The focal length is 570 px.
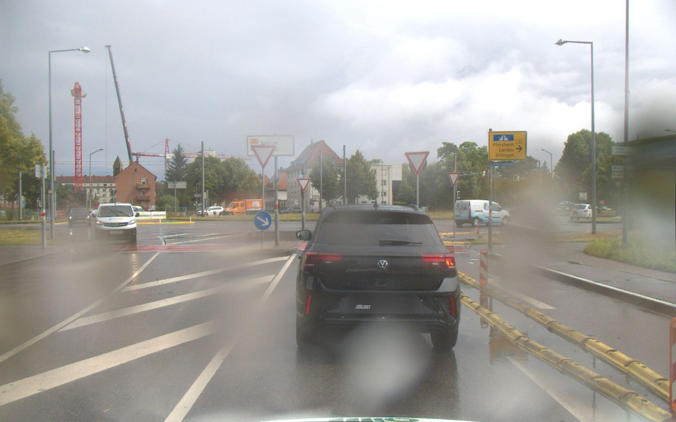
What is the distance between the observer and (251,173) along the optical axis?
18.0 m

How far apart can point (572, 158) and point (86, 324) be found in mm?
18774

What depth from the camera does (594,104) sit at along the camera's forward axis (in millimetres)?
29517

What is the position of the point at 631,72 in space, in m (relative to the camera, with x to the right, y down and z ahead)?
(8.80, -3.94, 17.40)

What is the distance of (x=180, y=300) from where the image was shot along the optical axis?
961 cm

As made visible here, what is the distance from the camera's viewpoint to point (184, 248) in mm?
22962

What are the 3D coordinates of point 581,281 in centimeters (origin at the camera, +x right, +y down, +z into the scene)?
(503, 150, 1204)

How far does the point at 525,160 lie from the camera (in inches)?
963

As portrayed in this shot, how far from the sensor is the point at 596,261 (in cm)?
1521

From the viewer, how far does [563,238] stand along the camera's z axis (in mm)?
26701

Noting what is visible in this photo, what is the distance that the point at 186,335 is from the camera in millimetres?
6828

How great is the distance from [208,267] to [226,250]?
715 cm

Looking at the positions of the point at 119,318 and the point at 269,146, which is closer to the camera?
the point at 119,318

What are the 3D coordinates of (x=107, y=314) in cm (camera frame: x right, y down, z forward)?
(-352, 153, 850)

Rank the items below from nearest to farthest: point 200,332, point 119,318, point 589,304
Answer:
1. point 200,332
2. point 119,318
3. point 589,304

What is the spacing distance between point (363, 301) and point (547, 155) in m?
18.4

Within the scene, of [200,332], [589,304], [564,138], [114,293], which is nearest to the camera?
[200,332]

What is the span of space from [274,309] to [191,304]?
12.7ft

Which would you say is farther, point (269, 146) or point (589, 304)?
point (269, 146)

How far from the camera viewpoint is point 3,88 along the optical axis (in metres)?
33.5

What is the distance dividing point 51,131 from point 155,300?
2435 cm

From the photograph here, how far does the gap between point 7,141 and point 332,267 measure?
33010 mm

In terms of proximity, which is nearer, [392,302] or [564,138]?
[392,302]
